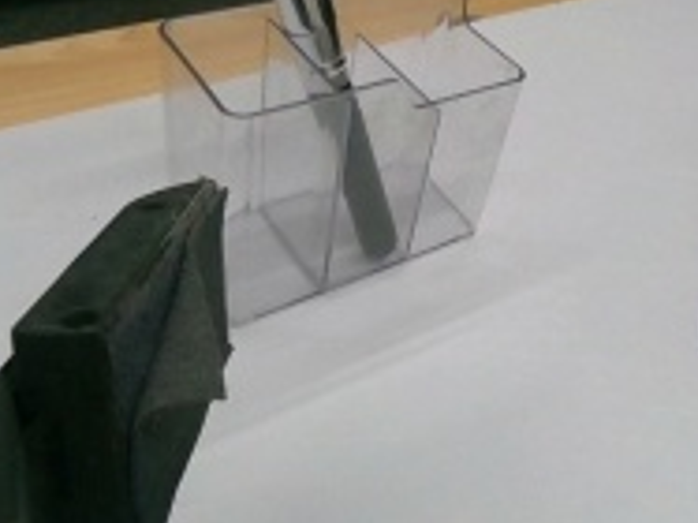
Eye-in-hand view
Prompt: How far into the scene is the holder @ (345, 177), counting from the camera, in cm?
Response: 28.9

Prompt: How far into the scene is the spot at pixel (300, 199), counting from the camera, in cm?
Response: 28.5

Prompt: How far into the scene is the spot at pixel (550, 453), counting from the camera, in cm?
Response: 29.4

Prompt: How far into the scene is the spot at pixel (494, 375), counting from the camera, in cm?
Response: 31.6

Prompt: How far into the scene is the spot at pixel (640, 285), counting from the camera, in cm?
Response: 36.0

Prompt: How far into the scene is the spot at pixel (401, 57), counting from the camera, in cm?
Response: 34.2

